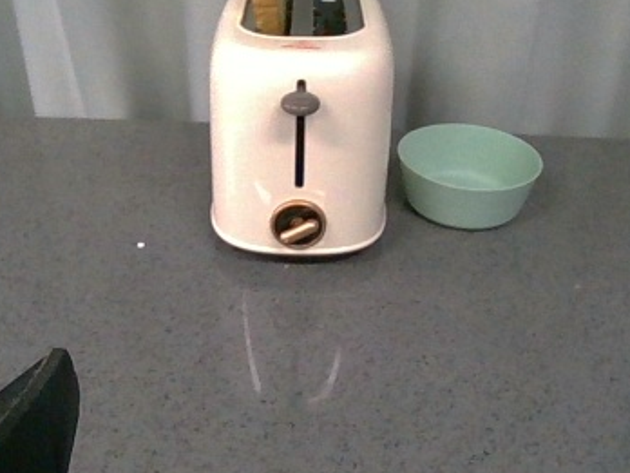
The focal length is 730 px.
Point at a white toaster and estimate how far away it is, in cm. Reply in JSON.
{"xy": [301, 100], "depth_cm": 44.7}
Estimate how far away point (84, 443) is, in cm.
39.6
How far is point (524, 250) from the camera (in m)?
0.570
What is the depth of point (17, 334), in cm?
47.4
